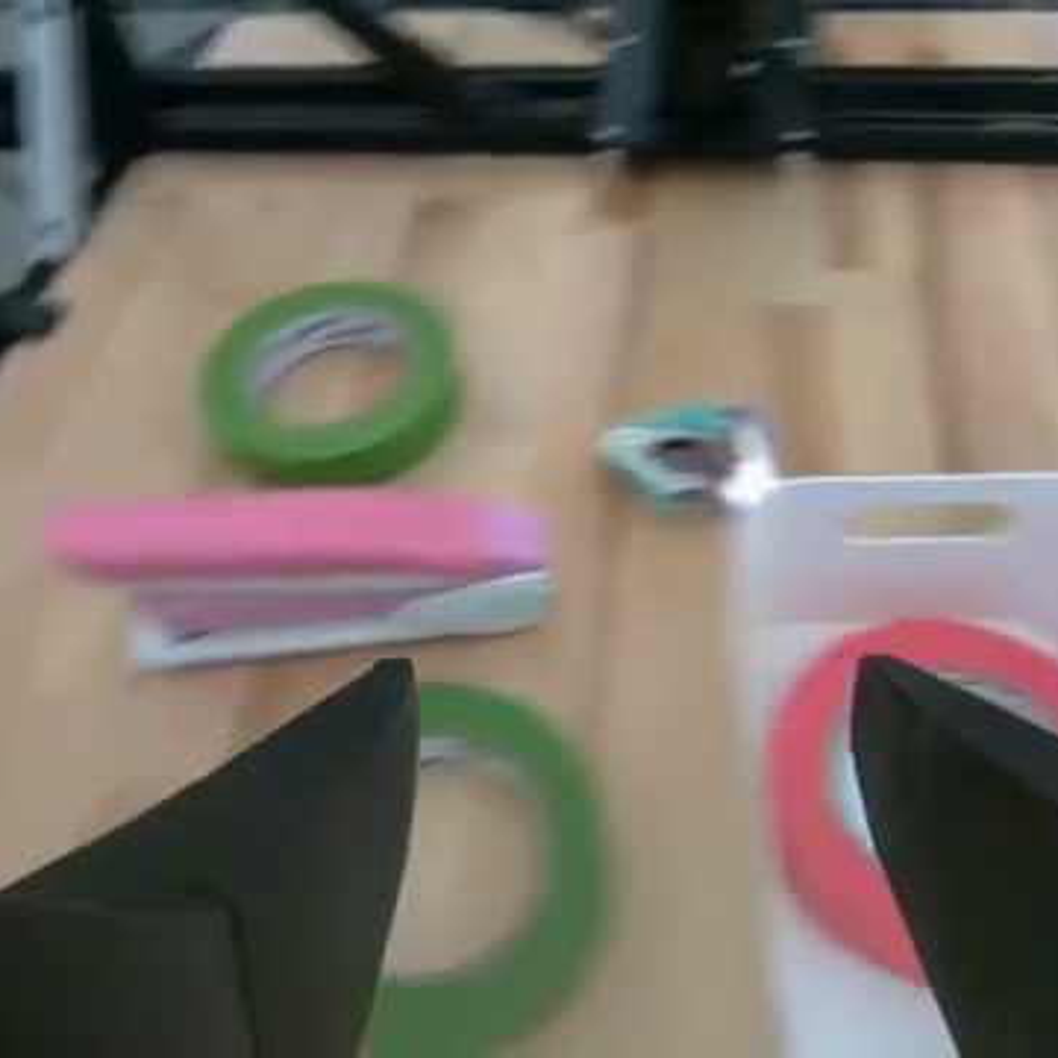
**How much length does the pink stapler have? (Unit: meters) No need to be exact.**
About 0.15m

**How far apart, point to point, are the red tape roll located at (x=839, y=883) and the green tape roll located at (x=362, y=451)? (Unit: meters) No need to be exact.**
About 0.25m

